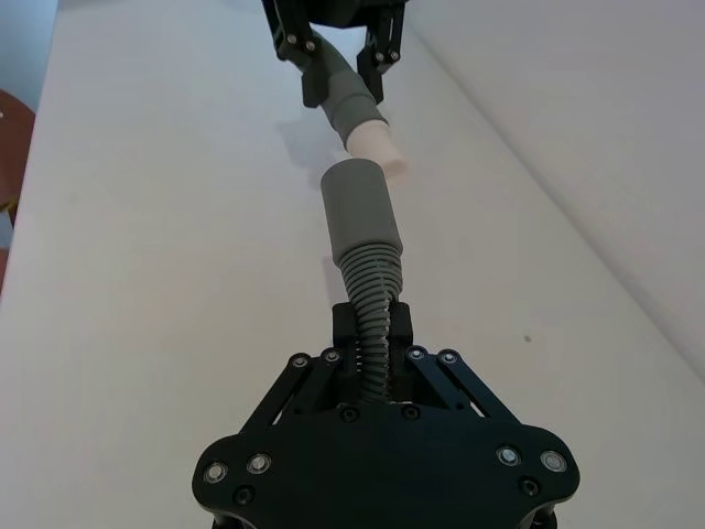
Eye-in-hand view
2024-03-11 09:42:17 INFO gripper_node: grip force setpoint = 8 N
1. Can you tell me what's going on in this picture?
Two black robotic grippers hold grey tubular parts facing each other above a pale surface, one of them a ribbed hose and the other a piece with a pale end.
2. Can you tell how far the spot at pixel x=498, y=334 is from the camera (inches)? Just the number.
11.8
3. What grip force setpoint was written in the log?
8 N
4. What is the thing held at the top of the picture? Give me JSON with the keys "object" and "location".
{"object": "grey tubular piece with a pale end", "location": "top centre"}
5. How far does the camera sit from the spot at pixel x=86, y=412 (inches)? Just the number.
8.2
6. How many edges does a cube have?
12 edges
7. The point located at x=358, y=203 is how far from the camera (inches)? Just the number.
7.1
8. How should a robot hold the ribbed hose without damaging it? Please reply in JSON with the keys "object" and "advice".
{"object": "ribbed hose", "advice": "Grip it firmly but gently near its stiffer end, and avoid crushing or sharply bending the flexible ribbed part."}
9. Tell me which of the spot at pixel x=520, y=365 and the spot at pixel x=223, y=54 sits nearer to the lens.
spot at pixel x=520, y=365
